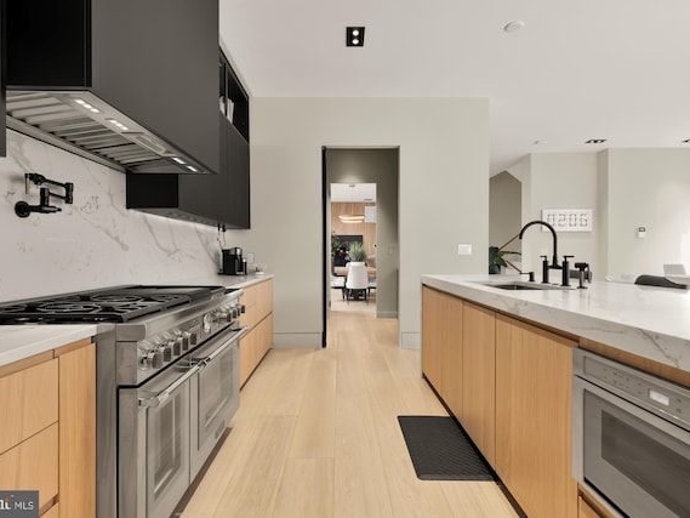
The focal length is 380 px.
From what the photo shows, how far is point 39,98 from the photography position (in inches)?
47.8

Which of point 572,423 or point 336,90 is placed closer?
point 572,423

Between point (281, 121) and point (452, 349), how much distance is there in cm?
322

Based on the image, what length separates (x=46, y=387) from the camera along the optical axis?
2.98 ft

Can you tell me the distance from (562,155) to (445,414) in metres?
6.38

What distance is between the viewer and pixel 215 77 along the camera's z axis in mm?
2215

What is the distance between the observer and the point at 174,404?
55.4 inches

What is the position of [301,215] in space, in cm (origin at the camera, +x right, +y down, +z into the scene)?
(-50, -50, 432)

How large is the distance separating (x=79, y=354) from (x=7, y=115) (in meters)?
0.97

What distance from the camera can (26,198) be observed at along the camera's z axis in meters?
1.52

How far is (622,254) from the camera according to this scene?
6.68 m

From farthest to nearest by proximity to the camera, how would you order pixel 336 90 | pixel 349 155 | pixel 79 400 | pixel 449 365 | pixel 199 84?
1. pixel 349 155
2. pixel 336 90
3. pixel 449 365
4. pixel 199 84
5. pixel 79 400

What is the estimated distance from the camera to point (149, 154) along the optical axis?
1994 mm

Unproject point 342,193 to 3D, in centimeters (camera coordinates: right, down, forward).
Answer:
(-7, -187, 1080)

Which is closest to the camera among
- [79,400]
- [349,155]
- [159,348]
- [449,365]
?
[79,400]

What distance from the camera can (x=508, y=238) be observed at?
942 cm

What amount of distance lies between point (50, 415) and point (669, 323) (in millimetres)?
1478

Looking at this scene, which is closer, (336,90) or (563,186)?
(336,90)

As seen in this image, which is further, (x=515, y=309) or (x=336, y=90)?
(x=336, y=90)

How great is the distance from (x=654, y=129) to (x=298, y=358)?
6.12m

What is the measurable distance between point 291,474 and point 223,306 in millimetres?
897

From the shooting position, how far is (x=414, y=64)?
363 centimetres

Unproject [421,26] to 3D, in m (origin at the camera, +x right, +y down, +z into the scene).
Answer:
(0.61, -1.87, 3.03)
